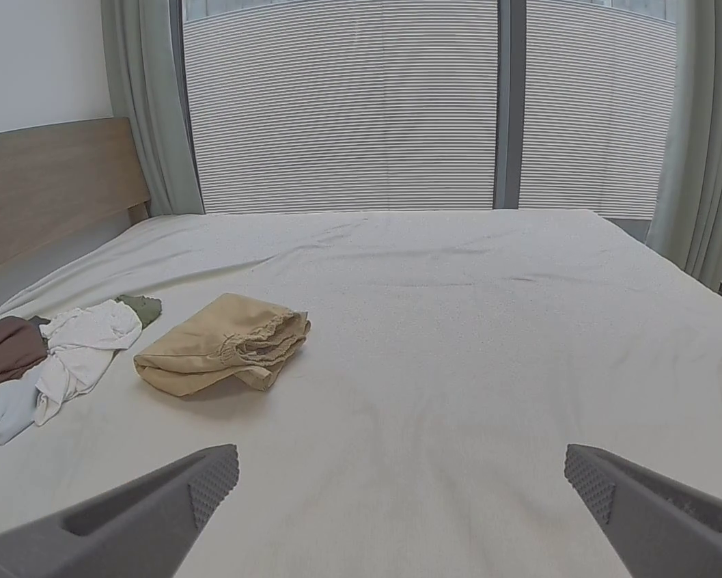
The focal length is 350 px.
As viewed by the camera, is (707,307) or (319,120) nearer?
(707,307)

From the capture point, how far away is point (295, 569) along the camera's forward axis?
27.7cm

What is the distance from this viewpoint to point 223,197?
62.45 inches

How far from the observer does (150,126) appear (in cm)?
133.8

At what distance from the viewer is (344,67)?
4.285 feet

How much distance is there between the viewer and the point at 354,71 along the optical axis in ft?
4.290

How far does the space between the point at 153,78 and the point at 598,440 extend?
177.7 centimetres

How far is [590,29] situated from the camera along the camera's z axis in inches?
39.18

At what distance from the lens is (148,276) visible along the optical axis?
91.0 cm

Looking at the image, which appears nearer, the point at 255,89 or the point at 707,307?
the point at 707,307

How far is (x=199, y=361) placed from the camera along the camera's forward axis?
0.482m

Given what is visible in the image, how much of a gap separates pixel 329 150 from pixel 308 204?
0.839 feet

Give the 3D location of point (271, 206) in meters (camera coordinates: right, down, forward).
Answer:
(-0.410, -0.369, 1.579)

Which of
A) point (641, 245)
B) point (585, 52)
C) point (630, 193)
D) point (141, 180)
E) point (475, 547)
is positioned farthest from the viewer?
point (141, 180)

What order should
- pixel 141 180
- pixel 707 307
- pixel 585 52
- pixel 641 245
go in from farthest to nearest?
pixel 141 180 > pixel 585 52 > pixel 641 245 > pixel 707 307

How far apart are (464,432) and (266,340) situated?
313mm

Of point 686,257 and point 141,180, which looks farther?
point 141,180

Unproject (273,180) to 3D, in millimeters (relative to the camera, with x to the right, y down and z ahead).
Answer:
(-393, -478, 1528)

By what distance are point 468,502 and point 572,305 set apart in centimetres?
48.9

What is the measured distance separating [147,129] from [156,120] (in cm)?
6.7

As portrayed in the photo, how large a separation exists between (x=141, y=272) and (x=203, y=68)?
1018 mm

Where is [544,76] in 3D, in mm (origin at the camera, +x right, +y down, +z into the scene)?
(687, -818, 1116)

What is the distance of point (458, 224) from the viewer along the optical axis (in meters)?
1.146
